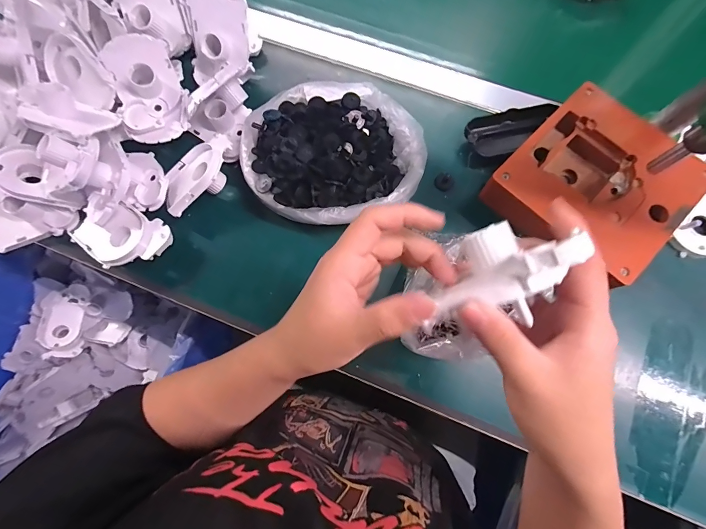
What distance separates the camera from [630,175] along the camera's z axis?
1.081 feet

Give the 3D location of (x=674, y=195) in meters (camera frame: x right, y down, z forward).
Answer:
(0.292, -0.063, 0.317)

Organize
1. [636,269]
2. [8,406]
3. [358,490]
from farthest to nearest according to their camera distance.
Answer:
[8,406]
[636,269]
[358,490]

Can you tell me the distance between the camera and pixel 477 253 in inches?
7.71

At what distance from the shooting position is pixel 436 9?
5.490 feet

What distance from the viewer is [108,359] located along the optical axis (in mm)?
681

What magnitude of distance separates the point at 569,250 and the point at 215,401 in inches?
9.73

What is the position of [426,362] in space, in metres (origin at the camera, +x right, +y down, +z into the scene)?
(0.075, 0.100, 0.355)

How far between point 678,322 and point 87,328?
0.876m

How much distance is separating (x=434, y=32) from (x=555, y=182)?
5.774 ft

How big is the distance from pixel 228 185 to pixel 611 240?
1.283 ft

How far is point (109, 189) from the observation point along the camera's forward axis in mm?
369

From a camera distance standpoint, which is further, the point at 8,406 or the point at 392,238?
the point at 8,406

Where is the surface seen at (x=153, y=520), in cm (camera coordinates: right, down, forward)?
(-10.0, 12.8, 17.4)

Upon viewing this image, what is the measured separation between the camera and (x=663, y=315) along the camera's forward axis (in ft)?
1.196

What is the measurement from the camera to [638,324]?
0.363m

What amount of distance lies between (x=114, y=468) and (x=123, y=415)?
0.212 feet

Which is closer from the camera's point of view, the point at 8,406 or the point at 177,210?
the point at 177,210

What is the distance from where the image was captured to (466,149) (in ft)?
1.354

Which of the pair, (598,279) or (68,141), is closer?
(598,279)

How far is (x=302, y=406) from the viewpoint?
346 millimetres

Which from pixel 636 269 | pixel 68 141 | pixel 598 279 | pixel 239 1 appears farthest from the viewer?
pixel 239 1

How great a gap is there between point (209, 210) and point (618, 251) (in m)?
0.411
